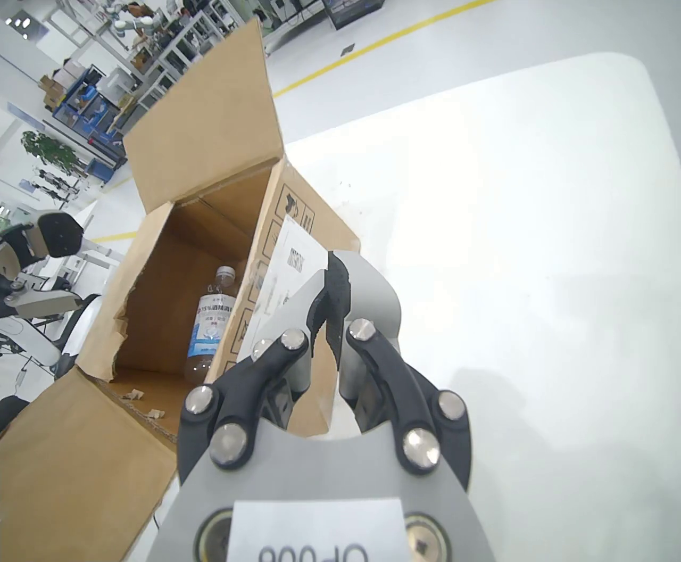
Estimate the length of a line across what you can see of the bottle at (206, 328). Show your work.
Actual size ≈ 17.7 cm
Endpoints: (187, 380), (230, 267)
Size in the image = sqrt((230 - 187)^2 + (380 - 267)^2) = 121 px
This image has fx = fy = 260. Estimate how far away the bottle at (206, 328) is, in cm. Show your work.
Distance = focal length * actual size / size in the image = 260 * 17.7 / 121 = 38.0 cm
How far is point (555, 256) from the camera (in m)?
0.219
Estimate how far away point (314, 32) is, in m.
2.704
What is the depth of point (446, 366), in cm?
23.3
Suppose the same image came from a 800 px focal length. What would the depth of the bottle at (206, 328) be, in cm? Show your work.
Distance = focal length * actual size / size in the image = 800 * 17.7 / 121 = 117.0 cm
